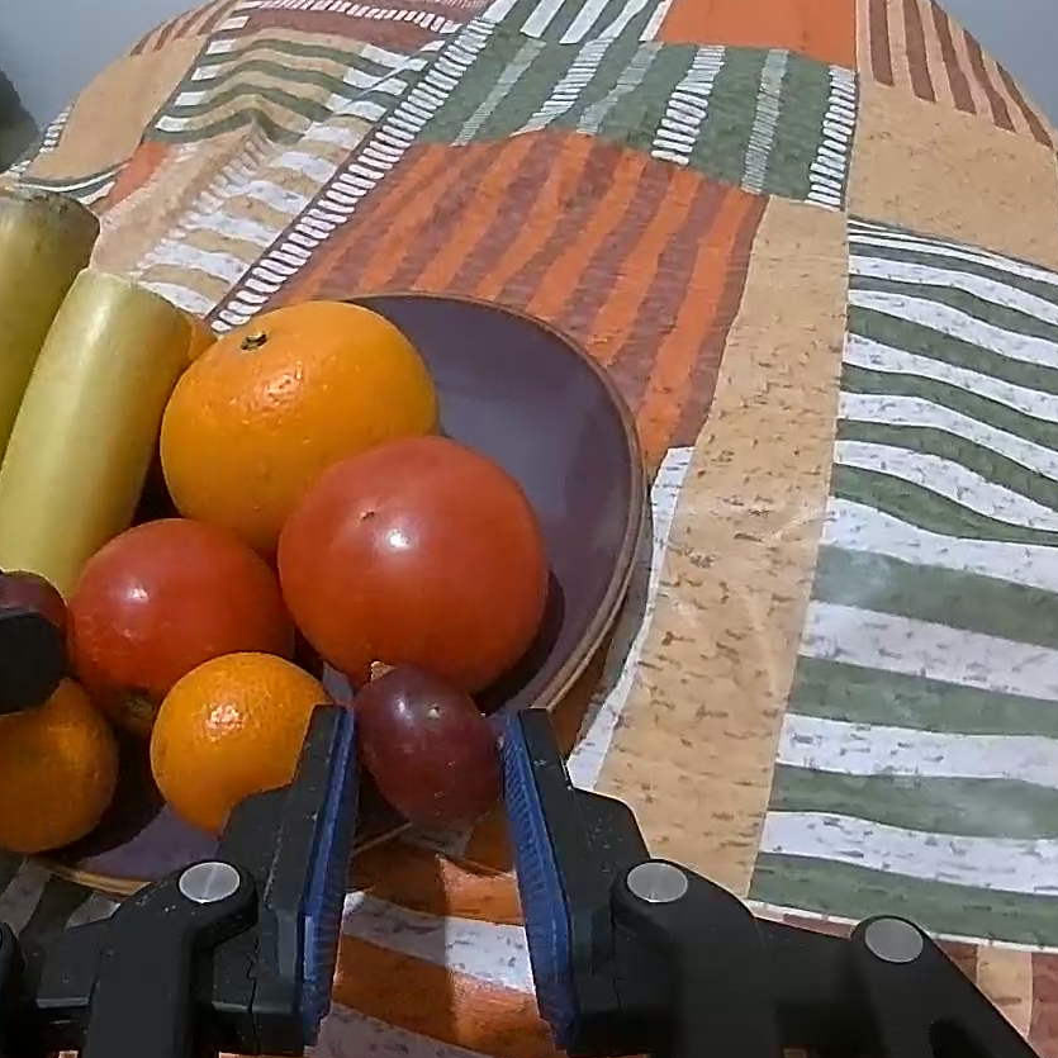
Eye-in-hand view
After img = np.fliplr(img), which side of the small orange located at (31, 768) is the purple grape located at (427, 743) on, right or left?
Left.

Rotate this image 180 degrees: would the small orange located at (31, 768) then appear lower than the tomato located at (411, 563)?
No.

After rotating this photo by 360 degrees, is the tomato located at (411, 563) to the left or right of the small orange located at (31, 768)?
Right.

